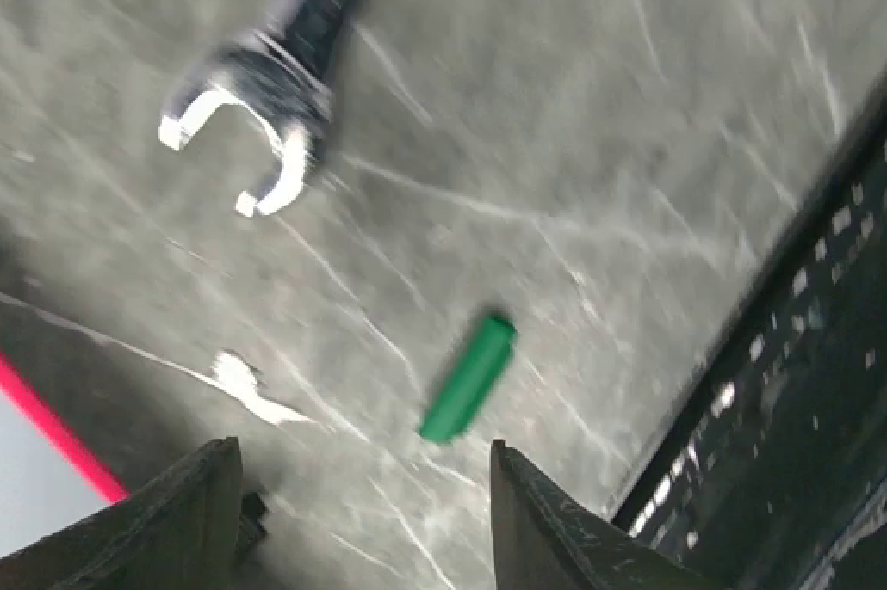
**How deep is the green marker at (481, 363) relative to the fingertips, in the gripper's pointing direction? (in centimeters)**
Approx. 6.2 centimeters.

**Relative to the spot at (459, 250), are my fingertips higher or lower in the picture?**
Lower.

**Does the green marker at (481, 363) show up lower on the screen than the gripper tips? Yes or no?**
No.

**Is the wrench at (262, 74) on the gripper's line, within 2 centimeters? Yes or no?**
No.

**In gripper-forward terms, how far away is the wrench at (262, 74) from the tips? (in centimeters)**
Approx. 10.0 centimeters.

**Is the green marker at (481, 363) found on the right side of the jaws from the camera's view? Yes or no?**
Yes.

